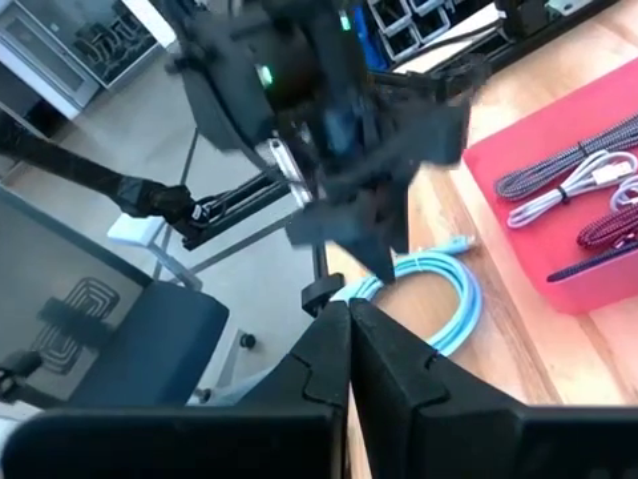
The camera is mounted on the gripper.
**Question:** pixel (204, 265) or pixel (69, 357) nearer to camera
**Answer:** pixel (69, 357)

**Question:** pixel (126, 390) or pixel (375, 354) nearer to camera
**Answer:** pixel (375, 354)

**Question:** pixel (134, 116) or pixel (223, 269) nearer to camera
**Answer:** pixel (223, 269)

**Question:** So how far away from us is pixel (637, 257) in this picture in m? No need to be exact. Digits only.
**Answer:** 0.3

